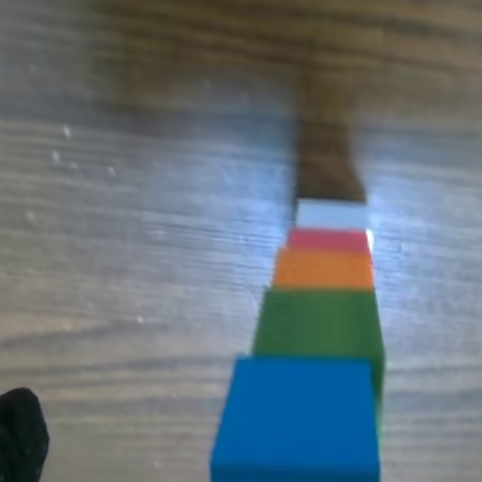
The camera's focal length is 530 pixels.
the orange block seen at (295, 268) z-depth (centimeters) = 14
